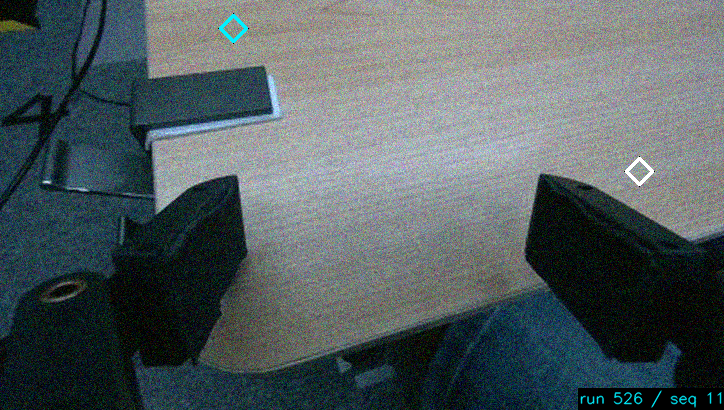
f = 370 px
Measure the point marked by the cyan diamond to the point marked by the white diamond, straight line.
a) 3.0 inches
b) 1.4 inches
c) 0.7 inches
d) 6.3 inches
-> d) 6.3 inches
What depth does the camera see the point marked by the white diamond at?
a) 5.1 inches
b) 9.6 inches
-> a) 5.1 inches
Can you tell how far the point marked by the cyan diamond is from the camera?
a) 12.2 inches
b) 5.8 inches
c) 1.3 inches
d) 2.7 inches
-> b) 5.8 inches
